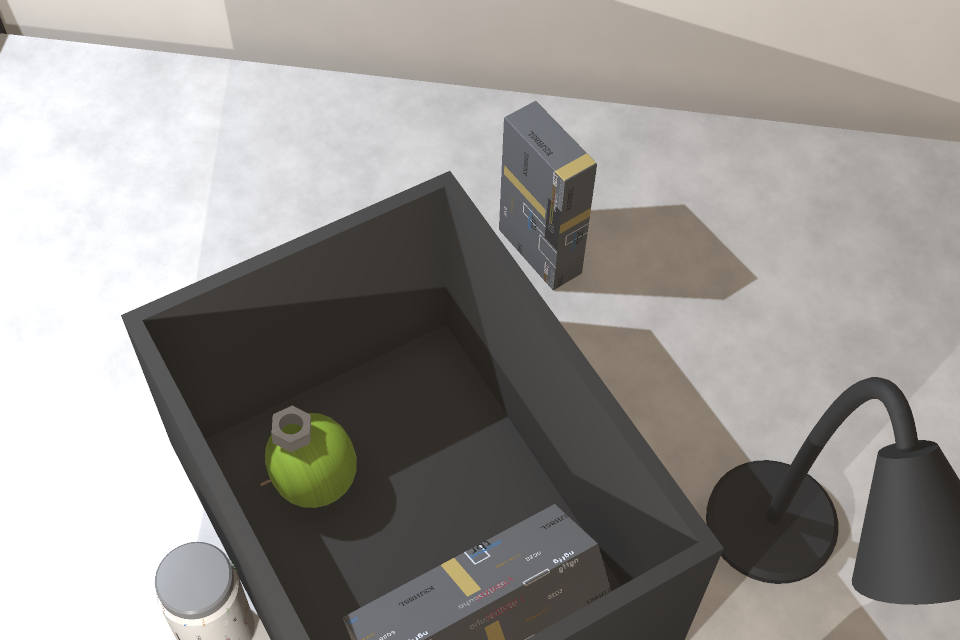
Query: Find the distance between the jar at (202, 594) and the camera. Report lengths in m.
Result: 1.03 m
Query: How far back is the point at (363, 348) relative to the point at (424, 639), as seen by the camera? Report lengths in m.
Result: 0.23 m
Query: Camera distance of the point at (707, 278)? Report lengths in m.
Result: 1.35 m
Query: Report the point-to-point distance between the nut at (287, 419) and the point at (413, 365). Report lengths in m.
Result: 0.18 m
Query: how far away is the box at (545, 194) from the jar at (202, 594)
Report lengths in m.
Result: 0.48 m
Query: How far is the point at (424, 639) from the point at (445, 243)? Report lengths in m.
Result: 0.36 m
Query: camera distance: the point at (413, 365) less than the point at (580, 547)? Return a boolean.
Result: false
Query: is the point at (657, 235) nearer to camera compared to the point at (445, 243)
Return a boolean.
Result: false
